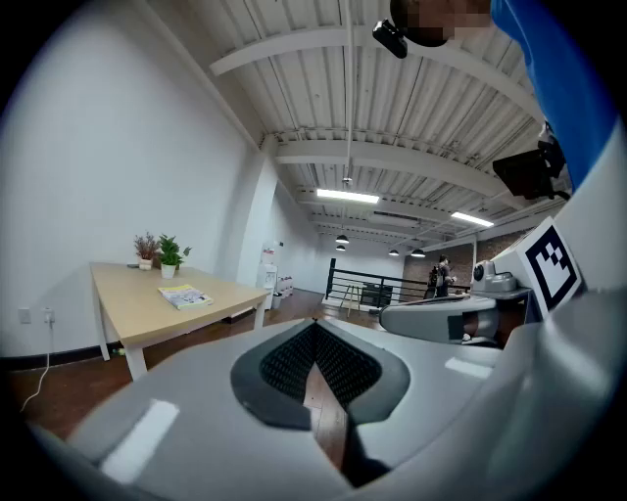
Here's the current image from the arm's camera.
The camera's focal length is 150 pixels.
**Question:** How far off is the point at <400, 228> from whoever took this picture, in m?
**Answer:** 4.450 m

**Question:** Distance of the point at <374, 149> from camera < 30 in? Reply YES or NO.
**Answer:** NO

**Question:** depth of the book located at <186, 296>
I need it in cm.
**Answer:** 57.8 cm

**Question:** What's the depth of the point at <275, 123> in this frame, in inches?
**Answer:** 73.6 in

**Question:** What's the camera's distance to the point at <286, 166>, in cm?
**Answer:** 302.8 cm

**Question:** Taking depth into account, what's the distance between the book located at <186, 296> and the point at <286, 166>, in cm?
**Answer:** 319.3 cm

